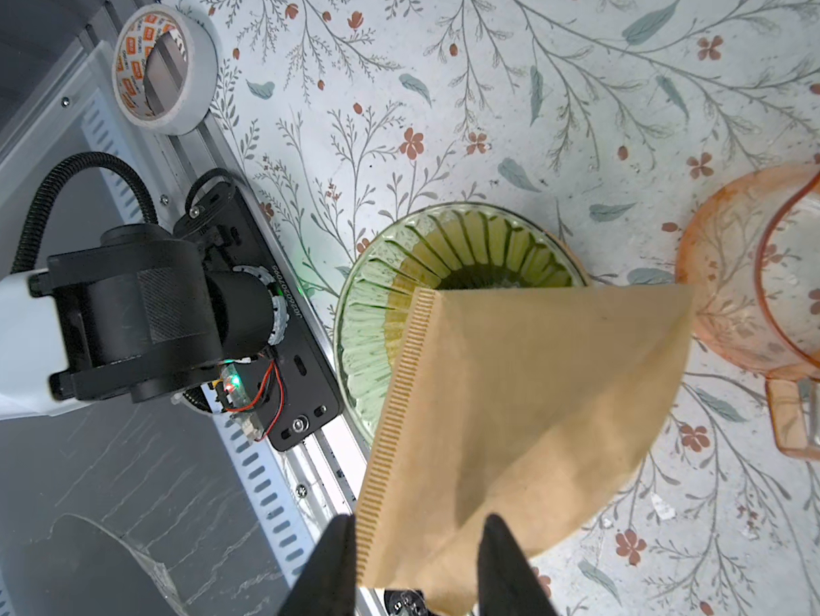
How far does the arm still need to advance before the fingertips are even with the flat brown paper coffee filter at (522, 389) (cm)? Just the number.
4.2

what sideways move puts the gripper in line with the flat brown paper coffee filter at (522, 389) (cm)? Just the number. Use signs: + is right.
+3.1

